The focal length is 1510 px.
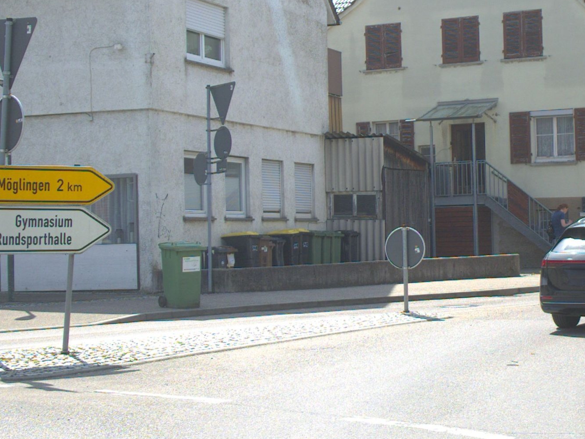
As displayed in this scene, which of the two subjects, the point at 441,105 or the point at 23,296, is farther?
the point at 441,105

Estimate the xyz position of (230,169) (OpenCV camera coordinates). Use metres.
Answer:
(-1.25, -1.00, 30.68)

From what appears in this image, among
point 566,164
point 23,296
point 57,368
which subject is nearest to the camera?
point 57,368

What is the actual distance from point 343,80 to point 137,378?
22758 millimetres

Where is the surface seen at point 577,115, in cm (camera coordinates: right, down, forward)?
(732, -265, 3862)

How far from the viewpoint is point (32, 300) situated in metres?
26.2

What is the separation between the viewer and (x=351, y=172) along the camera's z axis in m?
36.1

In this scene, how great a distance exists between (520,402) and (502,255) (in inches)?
764

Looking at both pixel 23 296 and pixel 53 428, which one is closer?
pixel 53 428

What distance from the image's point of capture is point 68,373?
1551 centimetres

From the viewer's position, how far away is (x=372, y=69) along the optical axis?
1628 inches

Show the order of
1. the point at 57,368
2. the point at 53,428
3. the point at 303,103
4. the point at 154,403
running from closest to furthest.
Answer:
1. the point at 53,428
2. the point at 154,403
3. the point at 57,368
4. the point at 303,103

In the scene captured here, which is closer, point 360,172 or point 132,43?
point 132,43

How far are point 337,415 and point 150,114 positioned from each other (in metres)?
16.9

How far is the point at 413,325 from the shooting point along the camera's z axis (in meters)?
20.3

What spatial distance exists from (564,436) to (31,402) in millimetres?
4623

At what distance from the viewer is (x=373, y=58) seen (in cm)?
4135

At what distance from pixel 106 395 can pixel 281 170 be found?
66.5ft

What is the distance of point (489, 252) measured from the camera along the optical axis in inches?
1513

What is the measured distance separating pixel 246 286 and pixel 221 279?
0.46m

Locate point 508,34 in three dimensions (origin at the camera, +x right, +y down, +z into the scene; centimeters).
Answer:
(566, -483, 3943)

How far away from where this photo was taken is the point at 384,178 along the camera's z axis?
35.8m

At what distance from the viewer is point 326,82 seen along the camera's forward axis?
116ft
